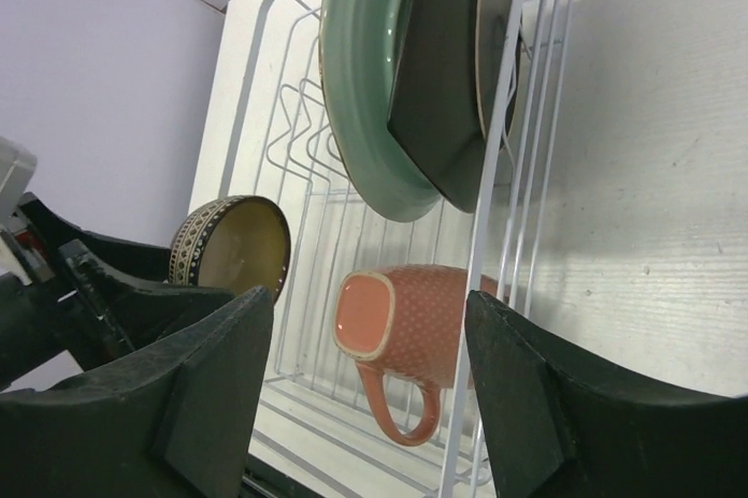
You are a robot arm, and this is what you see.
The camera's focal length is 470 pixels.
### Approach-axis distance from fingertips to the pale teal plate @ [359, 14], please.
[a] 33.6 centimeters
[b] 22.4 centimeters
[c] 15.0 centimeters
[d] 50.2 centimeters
c

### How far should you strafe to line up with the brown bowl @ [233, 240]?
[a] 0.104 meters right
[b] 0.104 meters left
b

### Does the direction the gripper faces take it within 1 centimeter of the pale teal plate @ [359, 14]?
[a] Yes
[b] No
b

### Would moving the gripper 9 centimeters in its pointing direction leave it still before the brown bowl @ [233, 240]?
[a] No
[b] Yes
b

